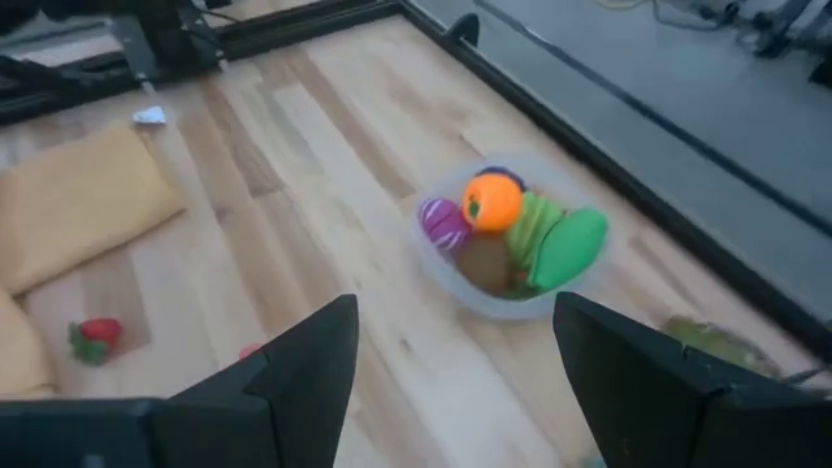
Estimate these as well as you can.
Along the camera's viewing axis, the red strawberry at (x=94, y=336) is 34.6 cm out.
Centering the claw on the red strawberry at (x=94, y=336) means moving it 27.8 cm left and 14.2 cm down.
